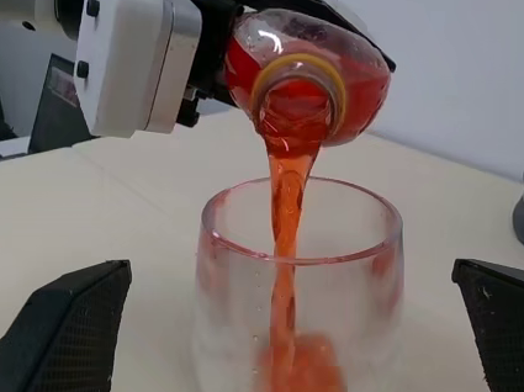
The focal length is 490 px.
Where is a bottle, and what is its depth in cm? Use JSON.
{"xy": [311, 80], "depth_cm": 15.6}
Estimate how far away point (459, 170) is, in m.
0.651
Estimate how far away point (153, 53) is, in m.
0.146
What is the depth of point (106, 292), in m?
0.087
